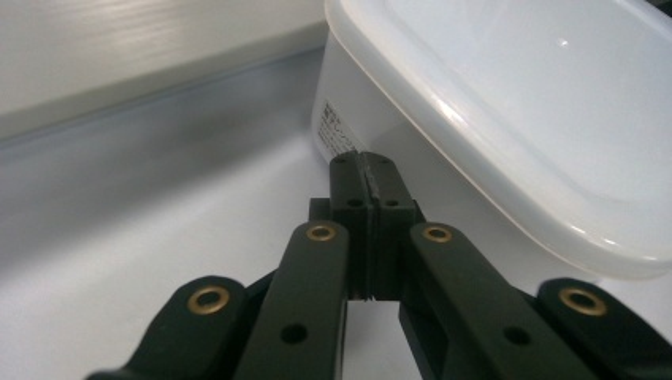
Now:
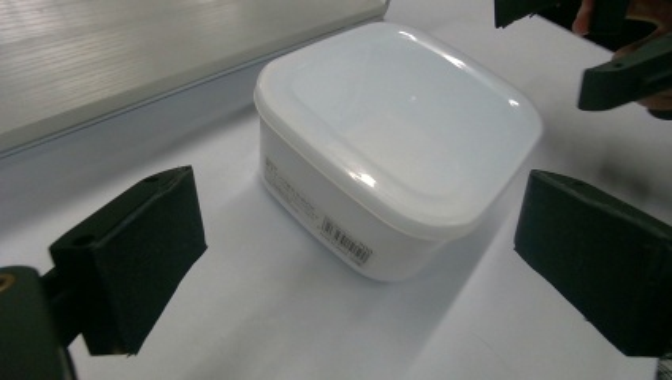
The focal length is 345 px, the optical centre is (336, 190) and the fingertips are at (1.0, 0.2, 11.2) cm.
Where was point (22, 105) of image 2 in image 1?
[62, 65]
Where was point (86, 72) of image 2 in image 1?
[152, 22]
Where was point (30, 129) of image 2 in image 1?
[70, 102]
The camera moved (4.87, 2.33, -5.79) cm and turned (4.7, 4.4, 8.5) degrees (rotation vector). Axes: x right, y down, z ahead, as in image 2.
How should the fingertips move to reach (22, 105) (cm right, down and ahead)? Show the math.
Match in image 1: (62, 65)
Lens distortion: small
With the camera's turn undone = (62, 65) rotated by (-4.7, -4.4, -8.5) degrees = (8, 134)
Shift in y = 134 - 105 = 29 px
Pixels from centre = 134 - 190 = -56 px
Depth = (focal length × move down - pixels from centre × move ahead) / shift = (345 × 2.33 - (-56) × (-5.79)) / 29 = (803.85 - 324.24) / 29 = 479.61 / 29 = 16.5 cm
Right of the camera = (x - centre x) × depth / focal length = (22 - 336) × 16.5 / 345 = -15.0 cm
Down from the camera = (y - centre y) × depth / focal length = (105 - 190) × 16.5 / 345 = -4.1 cm
From the fingertips = (right, down, depth) - fingertips = (-15.0, -4.1, 16.5) - (1.0, 0.2, 11.2) = (-16.0, -4.3, 5.3) cm
Would closing now pinch that exact spot? no
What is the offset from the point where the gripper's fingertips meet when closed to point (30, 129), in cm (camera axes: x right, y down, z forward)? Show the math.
Match in image 1: (70, 102)
Lens distortion: small
With the camera's turn undone = (70, 102) rotated by (-4.7, -4.4, -8.5) degrees = (20, 171)
Shift in y = 171 - 129 = 42 px
Pixels from centre = 171 - 190 = -19 px
Depth = (focal length × move down - pixels from centre × move ahead) / shift = (345 × 2.33 - (-19) × (-5.79)) / 42 = (803.85 - 110.01) / 42 = 693.84 / 42 = 16.5 cm
Right of the camera ≈ -14.8 cm
Down from the camera ≈ -3.0 cm
From the fingertips = (right, down, depth) - fingertips = (-14.8, -3.0, 16.5) - (1.0, 0.2, 11.2) = (-15.8, -3.2, 5.3) cm
Would closing now pinch that exact spot? no
